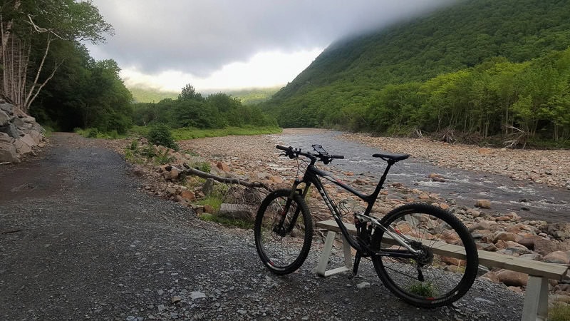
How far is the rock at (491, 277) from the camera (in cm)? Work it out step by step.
Opposite edges: (480, 276), (499, 282)
True span: about 30.2 cm
Span in pixels = sqrt((499 - 480)^2 + (282 - 276)^2) = 20 px
Focal length: about 330 px
Distance = focal length * true span / span in pixels = 330 * 30.2 / 20 = 498.3 cm
